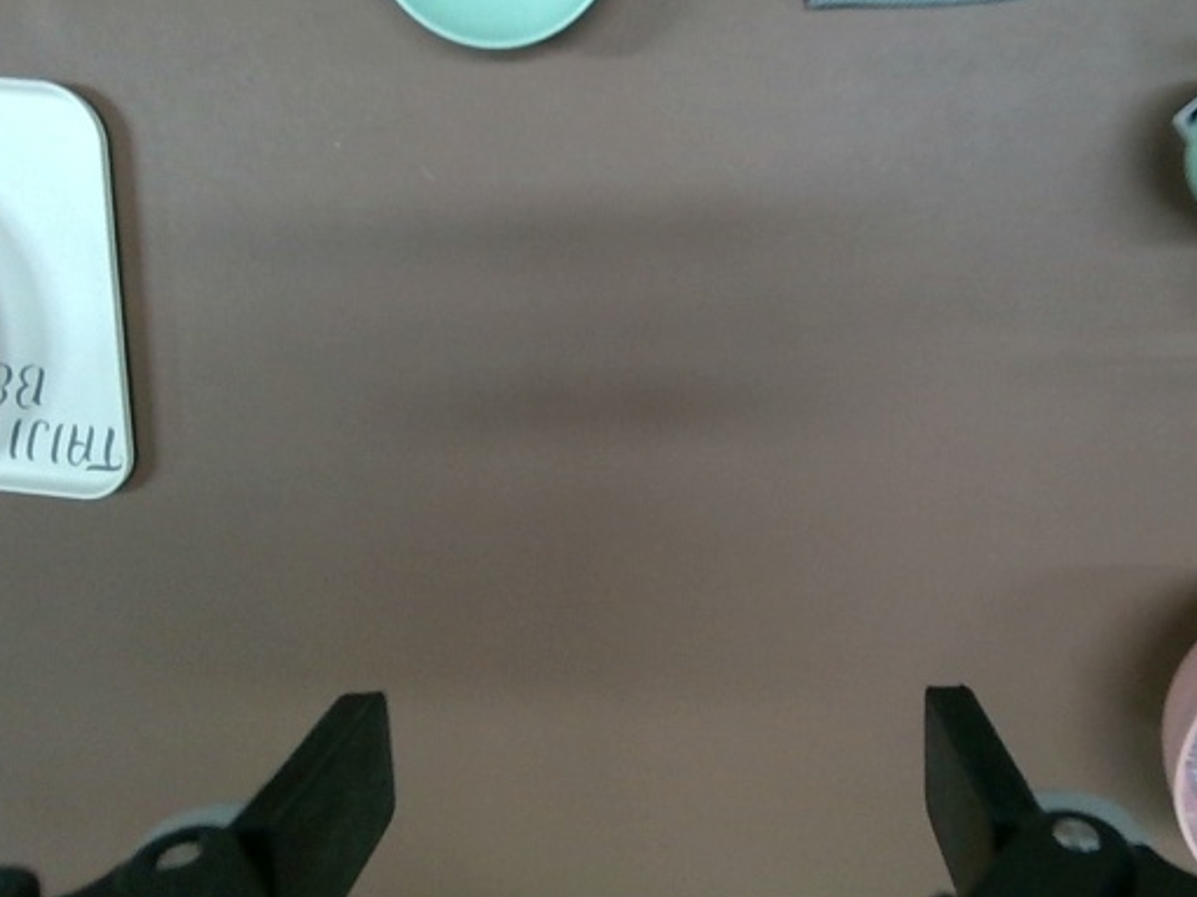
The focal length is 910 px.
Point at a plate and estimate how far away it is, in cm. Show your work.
Location: (50, 401)
Opposite edges: (49, 83), (49, 495)
Span in the image = 495 - 83 = 412 px
True span: about 27.0 cm
Distance from the camera = focal length * true span / span in the image = 910 * 27.0 / 412 = 59.6 cm
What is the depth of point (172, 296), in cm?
57.1
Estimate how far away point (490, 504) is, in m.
0.59
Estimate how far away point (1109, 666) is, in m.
0.58
